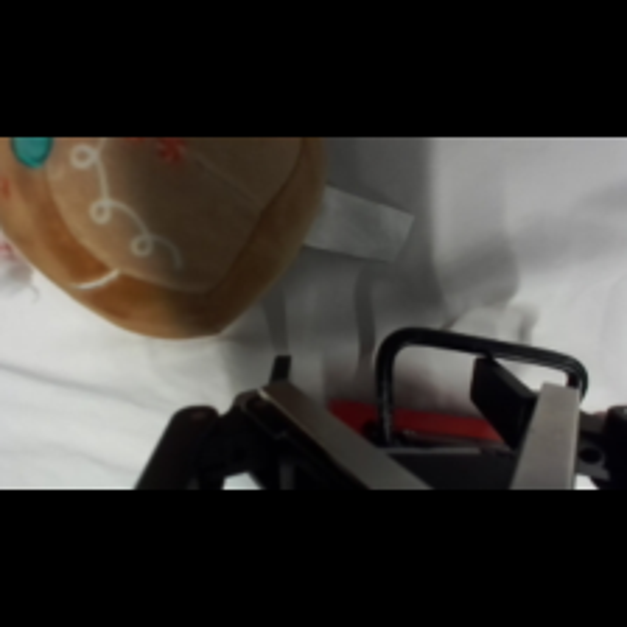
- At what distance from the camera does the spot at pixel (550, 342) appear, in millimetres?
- Around 202 millimetres.
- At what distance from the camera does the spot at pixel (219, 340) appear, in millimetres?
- Around 187 millimetres.
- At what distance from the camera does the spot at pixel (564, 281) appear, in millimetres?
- Around 186 millimetres.
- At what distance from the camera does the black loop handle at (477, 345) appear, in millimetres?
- Around 154 millimetres.
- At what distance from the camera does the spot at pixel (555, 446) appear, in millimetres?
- Around 80 millimetres.
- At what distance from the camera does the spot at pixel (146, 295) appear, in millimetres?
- Around 100 millimetres.
